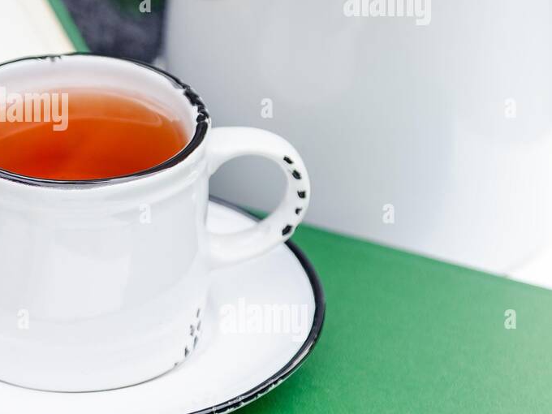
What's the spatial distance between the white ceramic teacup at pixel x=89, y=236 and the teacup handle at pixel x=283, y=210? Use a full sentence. distance from the white ceramic teacup at pixel x=89, y=236 to the teacup handle at pixel x=283, y=210 is roughly 77mm
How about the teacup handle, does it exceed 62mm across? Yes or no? No
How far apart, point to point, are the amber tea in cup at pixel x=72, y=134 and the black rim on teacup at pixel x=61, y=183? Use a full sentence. distance from the amber tea in cup at pixel x=72, y=134 to the black rim on teacup at pixel x=61, y=183 is roughly 60mm
